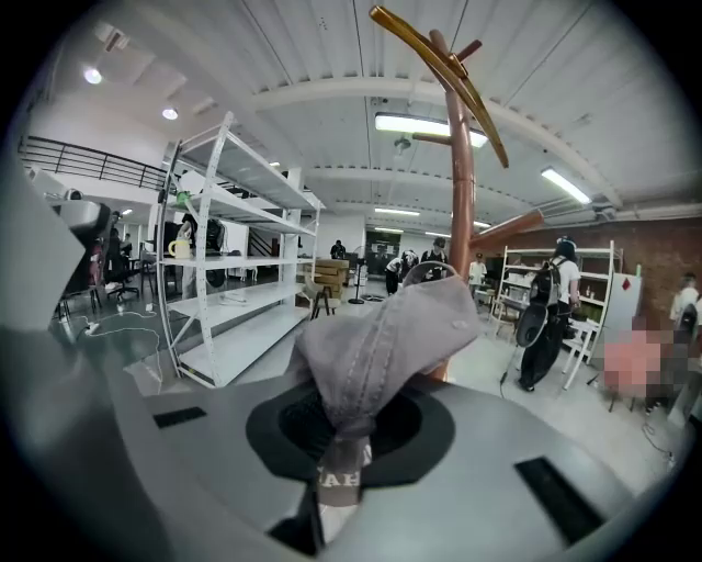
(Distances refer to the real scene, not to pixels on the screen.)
How far is the spot at <355, 222> from the spot at <357, 304>?
roughly 2.43 meters
Taking depth into account, what's the distance between the spot at <437, 221> and the spot at <283, 270>?
roughly 4.33 meters
Let me know the depth of the spot at <296, 190>.
roughly 1.72 meters
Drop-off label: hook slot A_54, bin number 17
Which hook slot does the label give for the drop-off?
A_54
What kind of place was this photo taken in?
It was taken inside a large workshop-like room with a high white ceiling and people in the background.
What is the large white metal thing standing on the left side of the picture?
A shelving unit
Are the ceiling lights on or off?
The ceiling lights are on.
The spot at <445, 195> and the rack @ <459, 187>: distance?
roughly 4.02 meters
